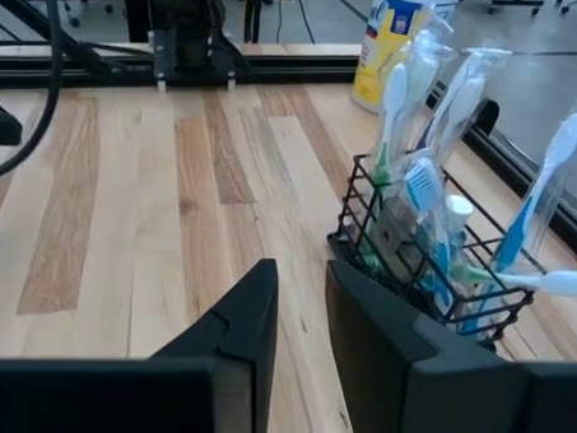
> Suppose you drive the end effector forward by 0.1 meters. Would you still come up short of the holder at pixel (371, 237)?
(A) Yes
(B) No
A
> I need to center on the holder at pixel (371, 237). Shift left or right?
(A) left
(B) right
B
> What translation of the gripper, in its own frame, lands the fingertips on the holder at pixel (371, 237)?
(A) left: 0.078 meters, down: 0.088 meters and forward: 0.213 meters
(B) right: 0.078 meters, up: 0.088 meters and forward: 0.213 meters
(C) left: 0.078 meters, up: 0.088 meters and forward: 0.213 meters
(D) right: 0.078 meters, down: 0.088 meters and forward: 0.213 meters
D
